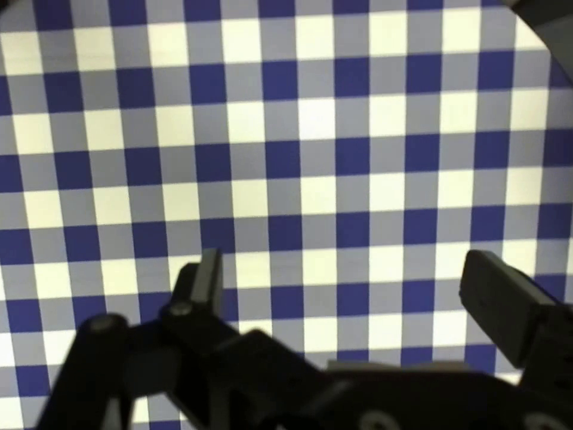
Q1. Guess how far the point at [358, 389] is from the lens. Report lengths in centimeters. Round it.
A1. Its depth is about 8cm.

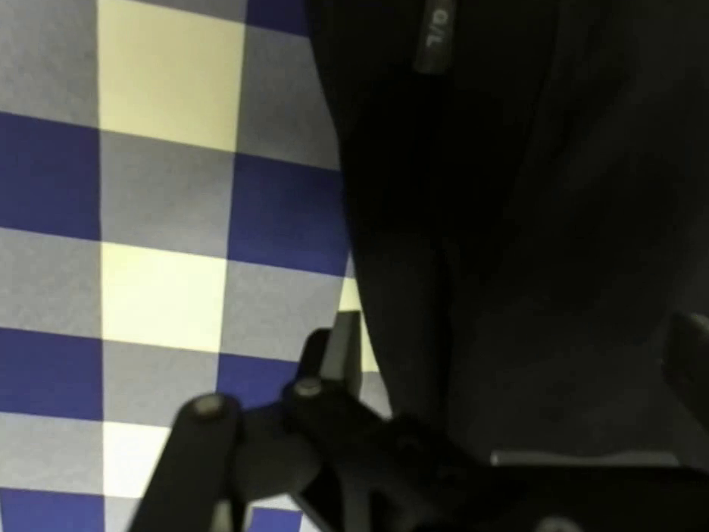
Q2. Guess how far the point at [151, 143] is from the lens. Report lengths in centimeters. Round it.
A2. Its depth is about 20cm.

